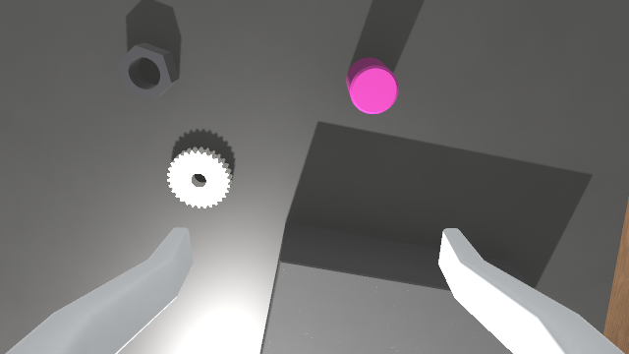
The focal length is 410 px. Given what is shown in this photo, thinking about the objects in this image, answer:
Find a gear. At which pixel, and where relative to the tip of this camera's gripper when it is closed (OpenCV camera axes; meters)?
[205, 167], offset (-0.066, -0.030, 0.109)

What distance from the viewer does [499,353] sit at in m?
0.258

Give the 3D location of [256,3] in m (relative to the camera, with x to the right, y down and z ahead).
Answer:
(-0.031, -0.092, 0.220)

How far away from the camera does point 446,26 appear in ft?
0.734

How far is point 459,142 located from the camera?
0.250 metres

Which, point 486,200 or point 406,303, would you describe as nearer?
point 406,303

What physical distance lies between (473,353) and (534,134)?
140mm

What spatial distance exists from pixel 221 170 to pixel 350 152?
7.9 centimetres

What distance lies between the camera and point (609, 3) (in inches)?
8.60

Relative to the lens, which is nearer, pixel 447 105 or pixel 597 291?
pixel 447 105

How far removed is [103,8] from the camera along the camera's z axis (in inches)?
8.73

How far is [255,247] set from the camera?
28.1 centimetres

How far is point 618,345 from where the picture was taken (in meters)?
1.367

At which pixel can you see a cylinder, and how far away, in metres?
(371,86), 0.206 metres

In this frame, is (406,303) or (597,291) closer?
(406,303)

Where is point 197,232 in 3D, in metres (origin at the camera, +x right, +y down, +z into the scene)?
(-0.079, 0.037, 0.277)

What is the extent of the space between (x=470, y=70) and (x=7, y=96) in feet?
0.877

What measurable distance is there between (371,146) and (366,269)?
7.4 cm

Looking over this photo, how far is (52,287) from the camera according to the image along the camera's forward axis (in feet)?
0.973
